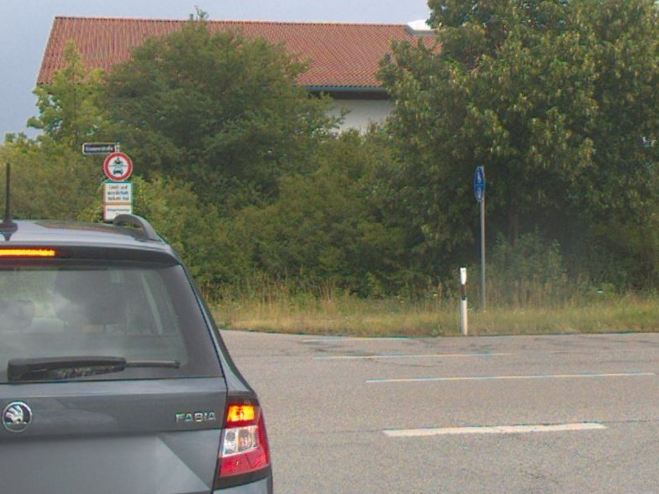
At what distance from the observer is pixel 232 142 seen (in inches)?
1389

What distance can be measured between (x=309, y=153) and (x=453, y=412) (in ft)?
89.2

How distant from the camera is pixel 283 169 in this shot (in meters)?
36.0

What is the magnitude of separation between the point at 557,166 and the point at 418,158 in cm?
387

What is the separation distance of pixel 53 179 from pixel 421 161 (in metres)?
9.66

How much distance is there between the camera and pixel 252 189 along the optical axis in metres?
35.6

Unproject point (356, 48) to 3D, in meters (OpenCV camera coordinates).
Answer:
(1.08, -7.56, 53.71)

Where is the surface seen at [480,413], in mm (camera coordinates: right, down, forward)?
(1198, 1250, 10719)

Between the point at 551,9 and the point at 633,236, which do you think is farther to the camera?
the point at 633,236

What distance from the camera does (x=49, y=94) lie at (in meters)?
41.4

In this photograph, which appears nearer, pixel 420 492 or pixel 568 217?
pixel 420 492

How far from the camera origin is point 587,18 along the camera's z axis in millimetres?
29682

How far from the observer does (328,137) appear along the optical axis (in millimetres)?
38009

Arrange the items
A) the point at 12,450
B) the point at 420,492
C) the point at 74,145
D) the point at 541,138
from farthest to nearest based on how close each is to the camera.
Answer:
the point at 74,145
the point at 541,138
the point at 420,492
the point at 12,450

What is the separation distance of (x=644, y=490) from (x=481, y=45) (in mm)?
22982

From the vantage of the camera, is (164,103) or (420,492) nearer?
(420,492)

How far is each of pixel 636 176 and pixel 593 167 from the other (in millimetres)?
998

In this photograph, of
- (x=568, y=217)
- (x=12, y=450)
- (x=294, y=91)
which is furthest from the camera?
(x=294, y=91)

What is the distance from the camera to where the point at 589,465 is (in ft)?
27.3

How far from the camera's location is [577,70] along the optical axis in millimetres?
28303

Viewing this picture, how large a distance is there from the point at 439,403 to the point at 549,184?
19.6m

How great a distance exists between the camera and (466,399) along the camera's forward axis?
1169cm

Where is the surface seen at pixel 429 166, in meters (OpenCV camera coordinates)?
(2.18, -1.67, 29.47)
